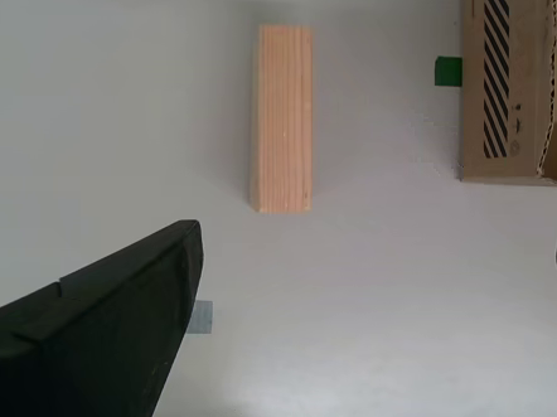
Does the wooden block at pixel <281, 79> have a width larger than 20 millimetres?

yes

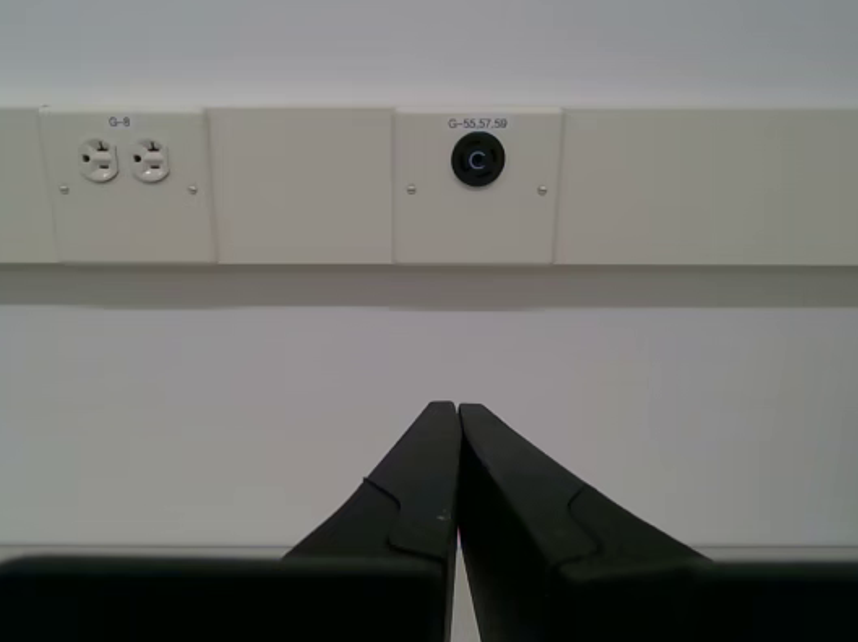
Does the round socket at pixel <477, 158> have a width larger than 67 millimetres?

no

